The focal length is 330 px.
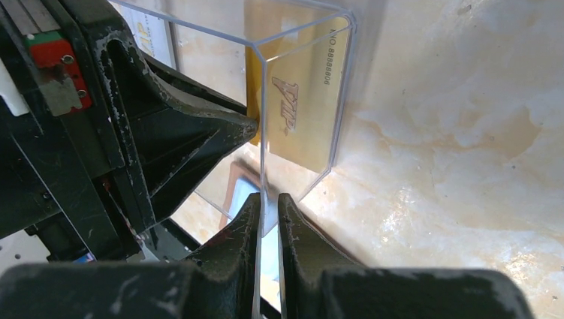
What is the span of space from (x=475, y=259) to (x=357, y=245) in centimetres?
6.8

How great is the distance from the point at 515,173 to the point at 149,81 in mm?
138

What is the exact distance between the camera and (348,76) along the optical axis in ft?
0.503

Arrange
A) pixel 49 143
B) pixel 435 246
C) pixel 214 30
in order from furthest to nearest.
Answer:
pixel 214 30 > pixel 435 246 > pixel 49 143

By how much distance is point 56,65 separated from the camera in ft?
0.244

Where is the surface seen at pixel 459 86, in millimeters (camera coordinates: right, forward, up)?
(69, 125, 28)

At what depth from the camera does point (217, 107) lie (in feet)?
0.486

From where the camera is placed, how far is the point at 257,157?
232 mm

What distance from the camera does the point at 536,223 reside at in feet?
0.429

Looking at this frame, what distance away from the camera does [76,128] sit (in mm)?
90

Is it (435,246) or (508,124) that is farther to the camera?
(435,246)

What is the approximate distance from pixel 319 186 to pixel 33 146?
154mm

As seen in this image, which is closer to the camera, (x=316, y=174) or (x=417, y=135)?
(x=417, y=135)

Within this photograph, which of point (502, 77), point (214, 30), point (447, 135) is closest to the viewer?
point (502, 77)

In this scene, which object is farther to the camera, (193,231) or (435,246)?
(193,231)

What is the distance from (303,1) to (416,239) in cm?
13.5

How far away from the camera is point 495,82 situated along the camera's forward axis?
4.59 inches

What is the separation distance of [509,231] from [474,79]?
69 mm

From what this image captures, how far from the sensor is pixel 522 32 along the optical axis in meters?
0.105

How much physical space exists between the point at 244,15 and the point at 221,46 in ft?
0.103

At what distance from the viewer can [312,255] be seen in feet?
0.264

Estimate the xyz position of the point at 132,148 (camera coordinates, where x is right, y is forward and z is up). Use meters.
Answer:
(-0.049, 0.105, 0.004)

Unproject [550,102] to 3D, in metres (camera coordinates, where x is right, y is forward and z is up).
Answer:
(0.091, 0.109, 0.019)
